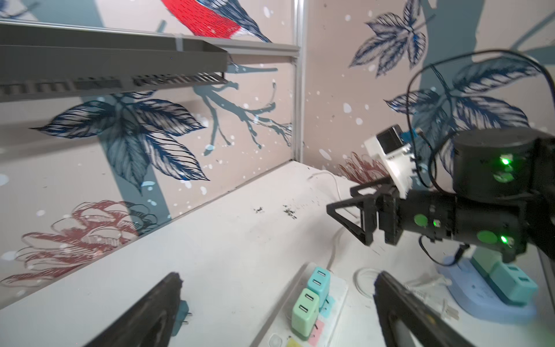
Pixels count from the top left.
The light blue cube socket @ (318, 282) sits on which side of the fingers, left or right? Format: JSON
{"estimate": "right"}
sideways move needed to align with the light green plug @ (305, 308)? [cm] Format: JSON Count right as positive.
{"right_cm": 4.2}
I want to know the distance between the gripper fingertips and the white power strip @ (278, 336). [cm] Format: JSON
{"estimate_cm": 25.1}
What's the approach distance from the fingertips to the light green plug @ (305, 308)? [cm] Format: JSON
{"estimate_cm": 9.7}
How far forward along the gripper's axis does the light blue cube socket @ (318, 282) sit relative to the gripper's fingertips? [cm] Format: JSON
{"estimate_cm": 13.2}
